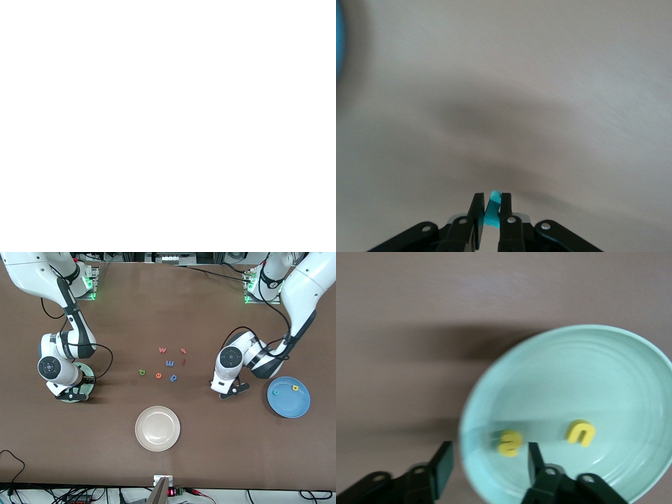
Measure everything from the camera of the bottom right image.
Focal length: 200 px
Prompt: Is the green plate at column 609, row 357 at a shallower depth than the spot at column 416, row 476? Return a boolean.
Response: false

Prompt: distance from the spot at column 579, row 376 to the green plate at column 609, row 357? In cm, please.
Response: 3.0 cm

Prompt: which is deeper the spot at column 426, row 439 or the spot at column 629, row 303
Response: the spot at column 426, row 439

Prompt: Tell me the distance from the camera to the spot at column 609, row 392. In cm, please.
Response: 19.2 cm

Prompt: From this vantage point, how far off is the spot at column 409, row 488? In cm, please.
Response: 9.9 cm

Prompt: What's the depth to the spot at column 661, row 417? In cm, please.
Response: 19.0 cm

